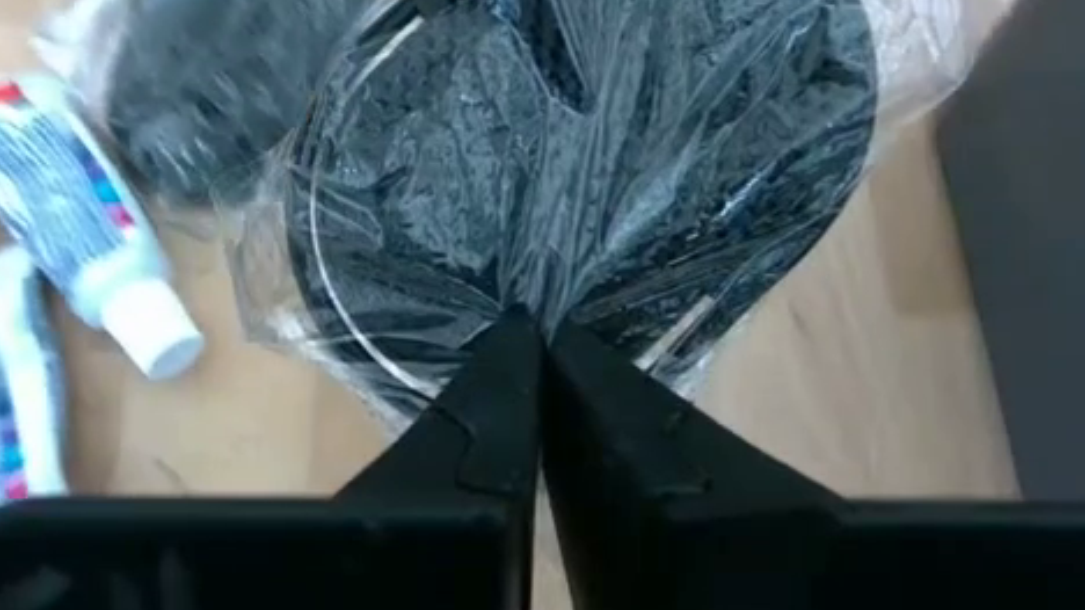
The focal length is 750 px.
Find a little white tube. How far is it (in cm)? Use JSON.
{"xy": [49, 184], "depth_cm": 19.3}
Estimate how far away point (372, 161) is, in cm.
11.4
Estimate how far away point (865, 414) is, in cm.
17.3
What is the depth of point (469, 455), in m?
0.065
